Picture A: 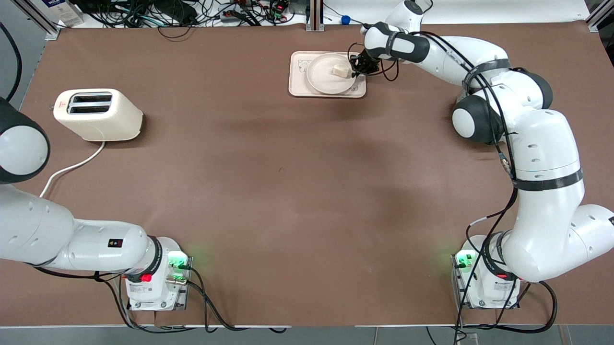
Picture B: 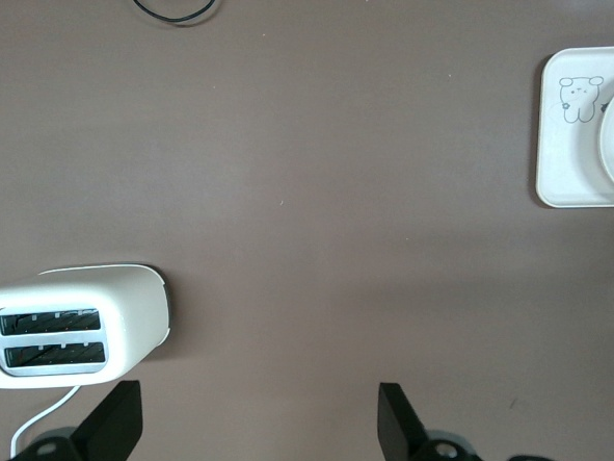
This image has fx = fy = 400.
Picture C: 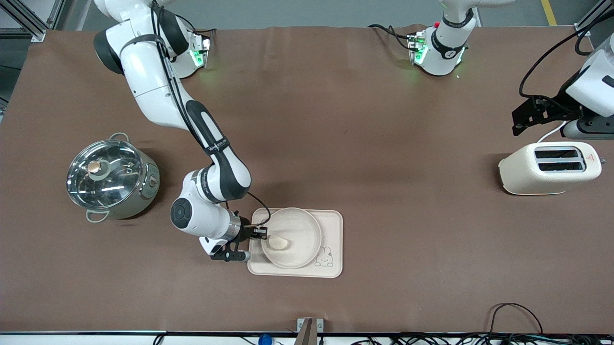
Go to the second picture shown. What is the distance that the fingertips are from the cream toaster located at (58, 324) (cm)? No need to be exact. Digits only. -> 44
